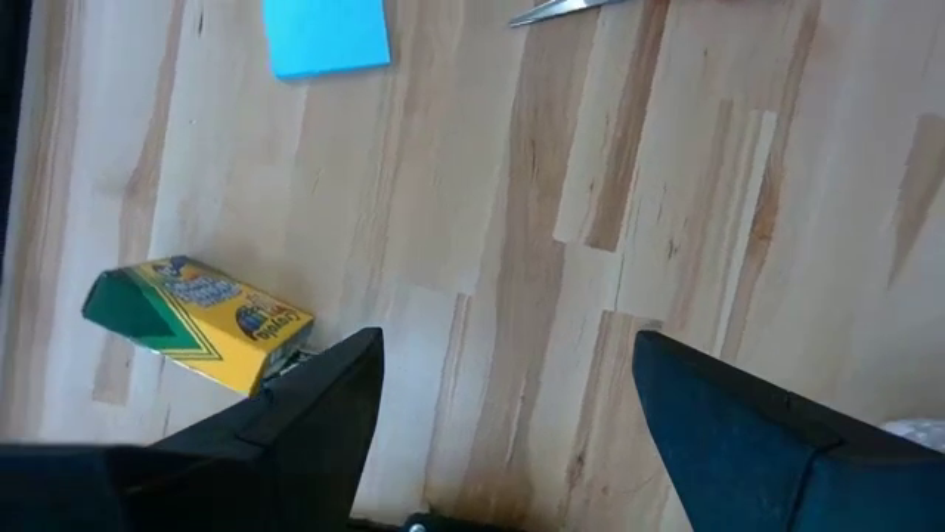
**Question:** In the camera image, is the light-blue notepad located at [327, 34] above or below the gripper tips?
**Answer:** Above.

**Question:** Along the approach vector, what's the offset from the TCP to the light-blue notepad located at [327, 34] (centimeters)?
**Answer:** 24.8

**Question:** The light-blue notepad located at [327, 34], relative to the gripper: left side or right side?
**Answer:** left

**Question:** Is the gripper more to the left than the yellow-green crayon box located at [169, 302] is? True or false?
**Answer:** False.

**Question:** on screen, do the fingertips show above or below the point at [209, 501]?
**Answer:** Above.

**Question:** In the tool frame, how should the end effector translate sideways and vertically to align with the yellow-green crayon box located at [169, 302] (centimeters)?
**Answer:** left: 17.7 / down: 4.8

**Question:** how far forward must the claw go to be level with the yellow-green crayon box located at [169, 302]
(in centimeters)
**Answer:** 13.9

